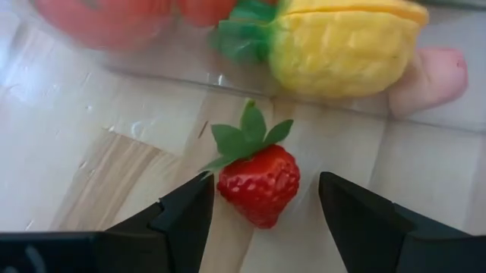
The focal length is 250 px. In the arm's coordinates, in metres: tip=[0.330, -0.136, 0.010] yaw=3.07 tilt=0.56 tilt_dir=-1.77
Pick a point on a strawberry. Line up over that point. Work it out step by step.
Strawberry: at (259, 174)
Spot straight below the gripper: (267, 181)
Offset right in the image ≈ -0.007 m
Offset up in the image ≈ 0.001 m
Image right, in the arm's axes = (cos(yaw), sin(yaw)) = (cos(3.07), sin(3.07)) = (-0.997, 0.072)
Image up, in the arm's axes = (-sin(yaw), cos(yaw)) = (-0.072, -0.997)
Move = offset right * image right + offset up * image up = -0.007 * (-0.997, 0.072) + 0.001 * (-0.072, -0.997) = (0.007, -0.002) m
Target = tip + move = (0.330, -0.136) + (0.007, -0.002) = (0.337, -0.138) m
Distance to move = sqrt(0.007^2 + (-0.002)^2) = 0.007 m
Already lined up (within 0.02 m)? 0.007 < 0.02, so yes
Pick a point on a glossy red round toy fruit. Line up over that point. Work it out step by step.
Glossy red round toy fruit: at (209, 15)
Spot straight below the gripper: (267, 181)
Offset right in the image ≈ -0.026 m
Offset up in the image ≈ 0.063 m
Image right, in the arm's axes = (cos(yaw), sin(yaw)) = (cos(3.07), sin(3.07)) = (-0.997, 0.072)
Image up, in the arm's axes = (-sin(yaw), cos(yaw)) = (-0.072, -0.997)
Move = offset right * image right + offset up * image up = -0.026 * (-0.997, 0.072) + 0.063 * (-0.072, -0.997) = (0.021, -0.065) m
Target = tip + move = (0.330, -0.136) + (0.021, -0.065) = (0.351, -0.201) m
Distance to move = sqrt(0.021^2 + (-0.065)^2) = 0.068 m
Already lined up (within 0.02 m)? 0.068 >= 0.02, so no
